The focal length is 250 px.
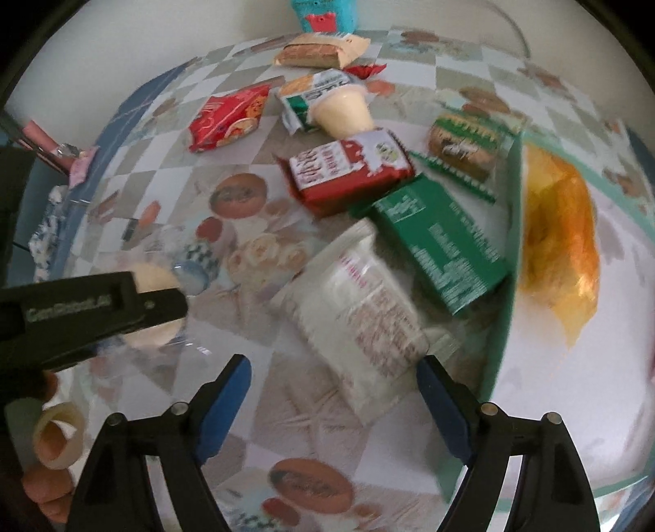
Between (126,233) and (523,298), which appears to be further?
(126,233)

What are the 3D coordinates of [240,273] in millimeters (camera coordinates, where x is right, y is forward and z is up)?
(-58, 152, 10)

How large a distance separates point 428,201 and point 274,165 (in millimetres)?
116

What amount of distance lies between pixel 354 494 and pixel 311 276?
0.420 feet

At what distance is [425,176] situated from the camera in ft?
0.395

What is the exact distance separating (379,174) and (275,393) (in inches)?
5.25

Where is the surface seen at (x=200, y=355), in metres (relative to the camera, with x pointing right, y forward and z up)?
(-0.086, 0.144, -0.043)

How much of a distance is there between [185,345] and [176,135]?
0.790ft

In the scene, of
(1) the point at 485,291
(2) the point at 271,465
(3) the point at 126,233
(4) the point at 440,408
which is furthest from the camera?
(3) the point at 126,233

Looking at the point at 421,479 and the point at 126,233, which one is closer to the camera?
the point at 421,479

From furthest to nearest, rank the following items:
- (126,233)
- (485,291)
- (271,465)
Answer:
(126,233) > (271,465) > (485,291)

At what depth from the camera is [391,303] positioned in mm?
113

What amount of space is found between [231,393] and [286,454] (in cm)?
7.0

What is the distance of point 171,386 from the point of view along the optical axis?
142 mm

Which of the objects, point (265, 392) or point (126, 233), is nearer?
point (265, 392)

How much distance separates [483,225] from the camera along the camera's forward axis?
0.132m

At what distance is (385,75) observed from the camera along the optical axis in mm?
177

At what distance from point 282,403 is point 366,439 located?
51 millimetres

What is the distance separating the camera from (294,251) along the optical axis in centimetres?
14.8

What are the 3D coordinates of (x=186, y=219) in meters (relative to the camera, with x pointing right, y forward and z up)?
(-0.116, 0.172, 0.055)

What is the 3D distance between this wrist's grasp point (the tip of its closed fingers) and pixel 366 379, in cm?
2.2

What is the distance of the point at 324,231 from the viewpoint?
0.148 meters

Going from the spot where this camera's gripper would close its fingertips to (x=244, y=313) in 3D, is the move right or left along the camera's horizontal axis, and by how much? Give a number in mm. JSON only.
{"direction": "left", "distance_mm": 54}

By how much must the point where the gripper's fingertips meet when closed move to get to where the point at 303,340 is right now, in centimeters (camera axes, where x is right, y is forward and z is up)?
(-1.7, 0.6, 0.8)

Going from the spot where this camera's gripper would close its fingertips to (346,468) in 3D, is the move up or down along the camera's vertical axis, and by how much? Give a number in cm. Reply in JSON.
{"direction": "down", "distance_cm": 6.4}

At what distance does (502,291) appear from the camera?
0.112 m

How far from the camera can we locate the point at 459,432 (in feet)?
0.199
